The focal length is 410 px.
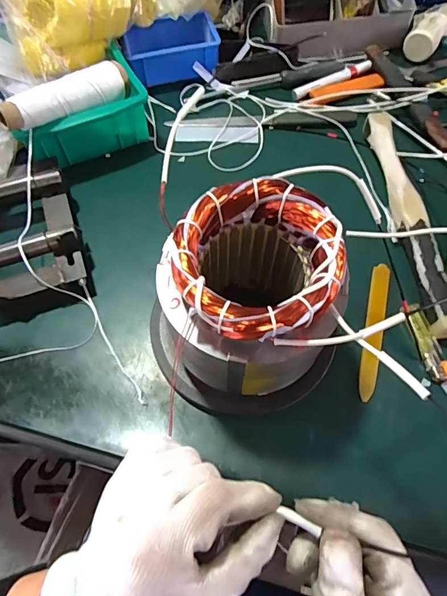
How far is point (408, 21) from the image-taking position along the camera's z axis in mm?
656

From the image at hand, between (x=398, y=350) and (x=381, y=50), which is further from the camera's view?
(x=381, y=50)

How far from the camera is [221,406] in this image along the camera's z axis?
0.414 m

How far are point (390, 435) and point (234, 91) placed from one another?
0.536m

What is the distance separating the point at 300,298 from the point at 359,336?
0.047 m

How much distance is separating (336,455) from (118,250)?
1.132 ft

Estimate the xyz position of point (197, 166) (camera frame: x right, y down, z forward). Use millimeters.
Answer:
(-37, -186, 588)

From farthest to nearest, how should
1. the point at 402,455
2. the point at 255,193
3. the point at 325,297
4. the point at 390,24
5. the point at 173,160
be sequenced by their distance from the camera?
the point at 390,24, the point at 173,160, the point at 402,455, the point at 255,193, the point at 325,297

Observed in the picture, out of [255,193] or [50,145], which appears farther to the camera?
[50,145]

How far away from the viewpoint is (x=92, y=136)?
0.555m

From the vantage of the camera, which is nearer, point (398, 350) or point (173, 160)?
point (398, 350)

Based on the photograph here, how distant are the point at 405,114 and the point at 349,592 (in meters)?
0.612

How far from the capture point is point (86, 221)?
0.536m

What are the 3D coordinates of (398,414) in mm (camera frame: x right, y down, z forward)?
(173, 115, 409)

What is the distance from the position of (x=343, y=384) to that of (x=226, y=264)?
17.3 cm

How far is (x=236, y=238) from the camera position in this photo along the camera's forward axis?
363 mm

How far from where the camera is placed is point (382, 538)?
228mm

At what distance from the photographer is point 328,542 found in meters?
0.224

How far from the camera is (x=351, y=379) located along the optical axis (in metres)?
0.425

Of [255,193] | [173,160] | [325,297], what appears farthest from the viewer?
[173,160]

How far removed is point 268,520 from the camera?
238 millimetres

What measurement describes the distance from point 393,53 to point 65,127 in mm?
543

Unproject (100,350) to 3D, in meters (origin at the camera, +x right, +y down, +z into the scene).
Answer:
(-0.134, 0.057, 0.451)
